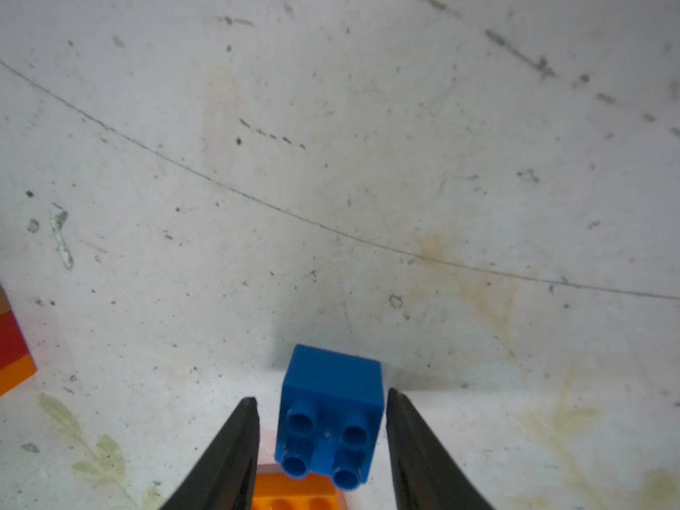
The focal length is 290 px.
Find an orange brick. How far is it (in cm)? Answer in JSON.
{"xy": [280, 493], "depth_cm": 11.6}
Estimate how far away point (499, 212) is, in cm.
8.4
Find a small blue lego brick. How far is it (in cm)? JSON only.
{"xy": [331, 409], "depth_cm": 8.6}
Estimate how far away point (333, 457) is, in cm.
8.9
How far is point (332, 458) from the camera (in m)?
0.09
